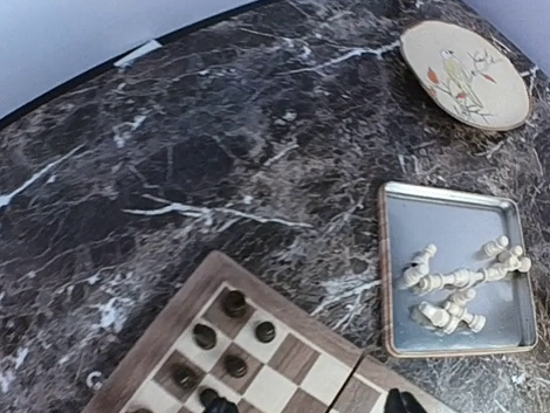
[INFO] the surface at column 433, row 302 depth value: 345mm
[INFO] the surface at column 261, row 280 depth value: 337mm
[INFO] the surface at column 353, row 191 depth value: 387mm
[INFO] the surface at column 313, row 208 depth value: 372mm
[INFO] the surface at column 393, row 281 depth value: 350mm
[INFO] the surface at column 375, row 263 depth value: 357mm
